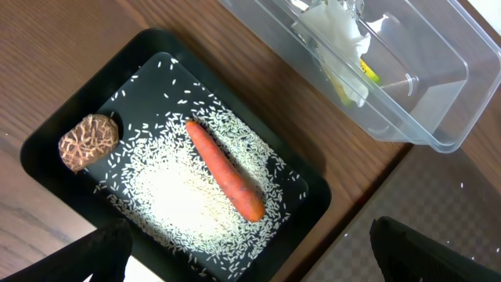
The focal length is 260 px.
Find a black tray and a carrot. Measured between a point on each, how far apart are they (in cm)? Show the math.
Black tray: pixel (153, 41), depth ~ 27.0 cm
Carrot: pixel (240, 194), depth ~ 27.7 cm
Gap across the image ~ 18.8 cm
Depth gap = 27.7 - 27.0 = 0.7 cm
Distance = sqrt(gap across the image**2 + depth gap**2) = sqrt(18.8**2 + 0.7**2) = 18.8 cm
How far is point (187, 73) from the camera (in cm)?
29.5
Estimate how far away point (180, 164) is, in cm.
29.2
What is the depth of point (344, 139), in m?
0.337
